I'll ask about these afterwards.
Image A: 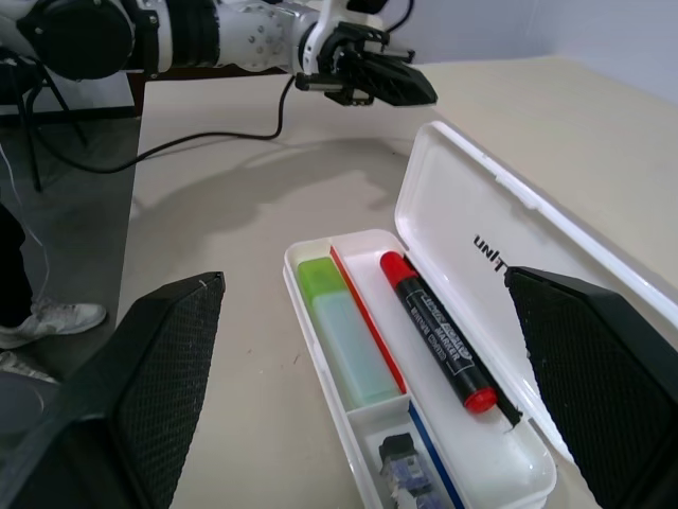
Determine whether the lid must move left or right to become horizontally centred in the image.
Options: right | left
left

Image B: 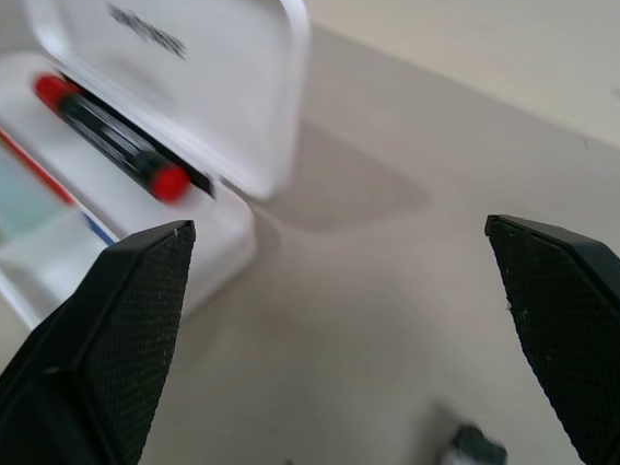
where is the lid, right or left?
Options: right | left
left

